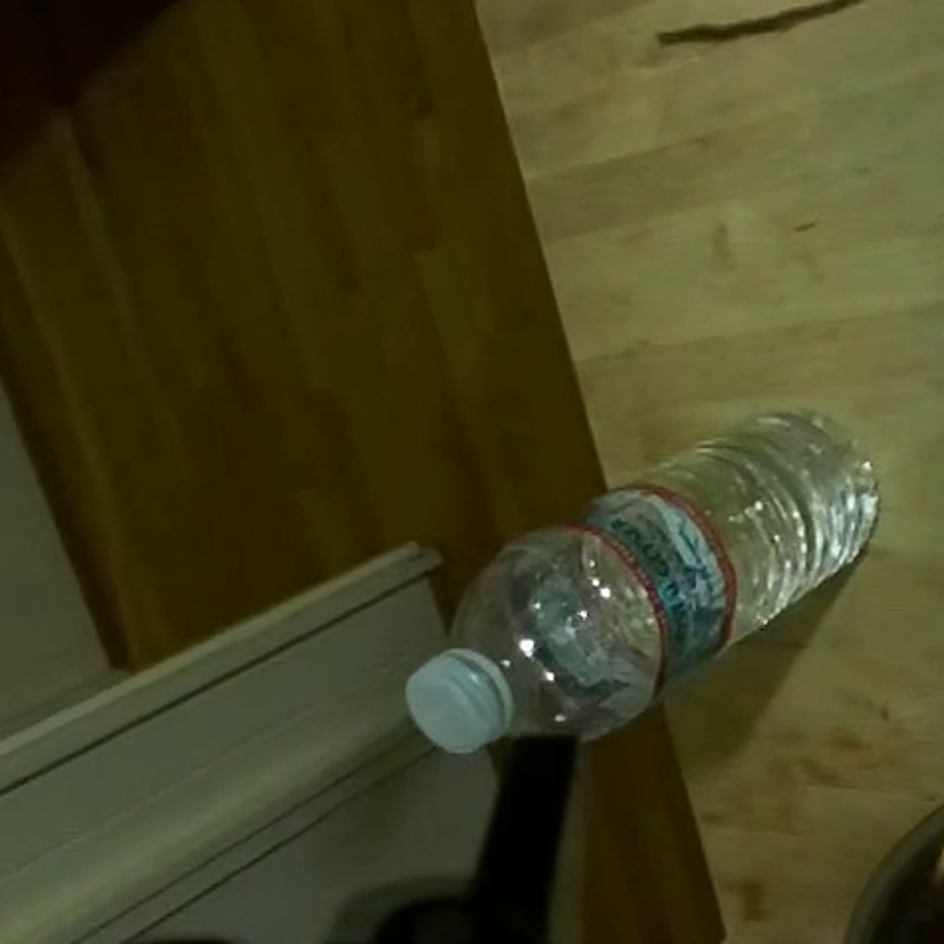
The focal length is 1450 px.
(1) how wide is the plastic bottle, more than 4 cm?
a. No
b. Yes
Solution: b
